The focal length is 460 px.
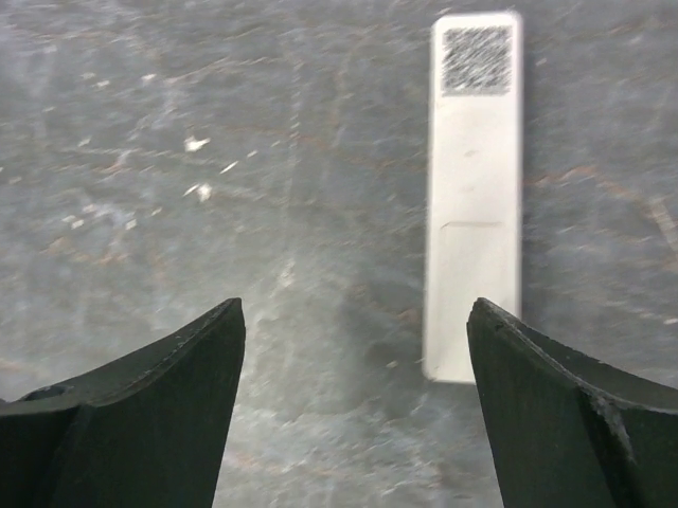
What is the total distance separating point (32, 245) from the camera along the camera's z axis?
0.25 metres

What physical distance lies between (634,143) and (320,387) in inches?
6.75

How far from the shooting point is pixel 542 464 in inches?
3.43

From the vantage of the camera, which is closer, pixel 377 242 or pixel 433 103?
pixel 433 103

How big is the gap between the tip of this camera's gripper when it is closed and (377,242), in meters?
0.06

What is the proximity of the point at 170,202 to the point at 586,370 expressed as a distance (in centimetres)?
20.2

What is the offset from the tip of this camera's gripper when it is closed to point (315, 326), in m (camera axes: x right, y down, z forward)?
(-0.016, 0.016, 0.060)

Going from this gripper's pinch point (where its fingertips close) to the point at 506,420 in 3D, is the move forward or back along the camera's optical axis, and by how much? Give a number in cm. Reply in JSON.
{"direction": "back", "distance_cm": 4.1}

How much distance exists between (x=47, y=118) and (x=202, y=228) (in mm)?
112

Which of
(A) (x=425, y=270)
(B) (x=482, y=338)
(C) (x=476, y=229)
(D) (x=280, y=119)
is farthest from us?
(D) (x=280, y=119)

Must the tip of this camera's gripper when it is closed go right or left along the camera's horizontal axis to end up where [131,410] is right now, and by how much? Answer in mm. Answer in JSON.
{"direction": "left", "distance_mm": 40}

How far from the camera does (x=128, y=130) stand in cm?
24.0

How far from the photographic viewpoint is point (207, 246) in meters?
0.23

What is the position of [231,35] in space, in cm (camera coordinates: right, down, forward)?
(-5.4, -11.0, 23.1)

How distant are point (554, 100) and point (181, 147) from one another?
0.18 meters

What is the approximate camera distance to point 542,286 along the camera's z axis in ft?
0.62

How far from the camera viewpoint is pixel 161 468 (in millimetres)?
88

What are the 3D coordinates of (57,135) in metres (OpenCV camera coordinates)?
(-0.149, -0.063, 0.249)

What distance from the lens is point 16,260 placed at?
248mm

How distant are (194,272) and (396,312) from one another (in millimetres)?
100

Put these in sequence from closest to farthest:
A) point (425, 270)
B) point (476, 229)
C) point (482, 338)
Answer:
point (482, 338)
point (476, 229)
point (425, 270)

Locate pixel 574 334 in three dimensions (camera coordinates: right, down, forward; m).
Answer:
(0.098, 0.034, 0.185)

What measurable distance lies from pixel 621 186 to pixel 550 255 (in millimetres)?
41

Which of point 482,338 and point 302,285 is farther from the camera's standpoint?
point 302,285

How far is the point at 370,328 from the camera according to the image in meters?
0.20

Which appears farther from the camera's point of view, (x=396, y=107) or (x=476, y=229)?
(x=396, y=107)

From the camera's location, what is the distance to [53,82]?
25.3 centimetres
